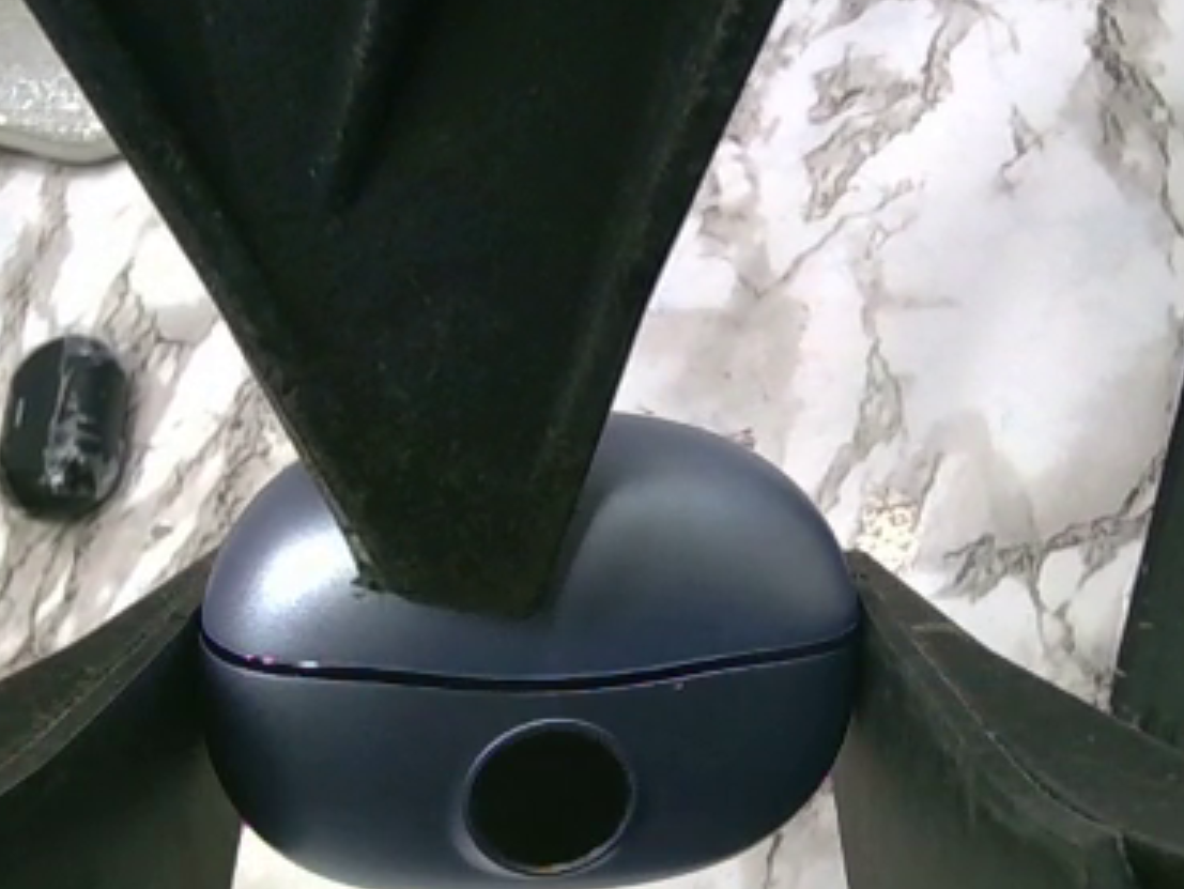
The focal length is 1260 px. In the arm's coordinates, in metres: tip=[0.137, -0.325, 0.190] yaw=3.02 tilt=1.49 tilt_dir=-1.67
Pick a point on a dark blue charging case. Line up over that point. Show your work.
Dark blue charging case: pixel (531, 685)
Spot straight below the gripper: (545, 584)
Error right in the picture ≈ 0.008 m
Error up in the picture ≈ -0.026 m
Picture right, in the arm's axes = (cos(yaw), sin(yaw)) = (cos(3.02), sin(3.02)) = (-0.993, 0.121)
Picture up, in the arm's axes = (-sin(yaw), cos(yaw)) = (-0.121, -0.993)
Move = error right × picture right + error up × picture up = 0.008 × (-0.993, 0.121) + (-0.026) × (-0.121, -0.993) = (-0.005, 0.027) m
Target = tip + move = (0.137, -0.325) + (-0.005, 0.027) = (0.132, -0.298) m
Distance to move = √((-0.005)² + 0.027²) = 0.027 m
Lined up before the move (within 0.02 m)? 0.027 ≥ 0.02, so no
